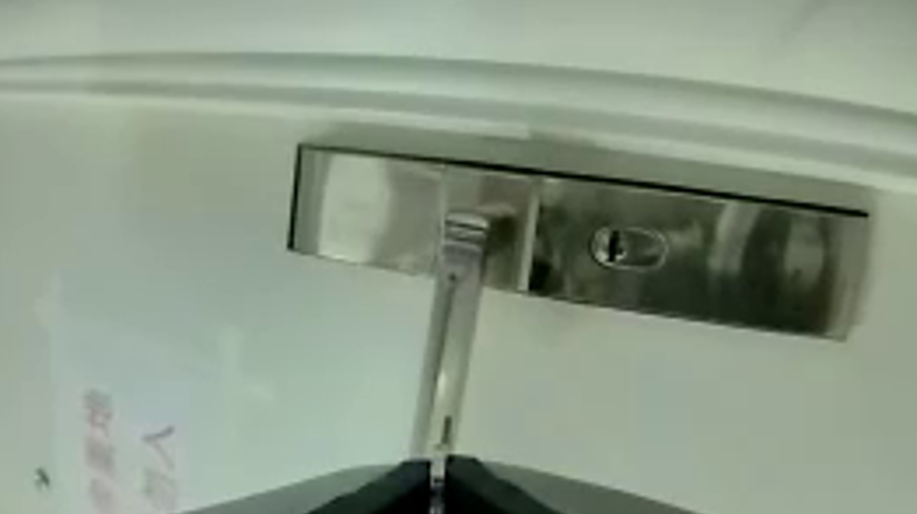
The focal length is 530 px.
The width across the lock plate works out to 67 mm.
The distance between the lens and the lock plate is 268 mm.
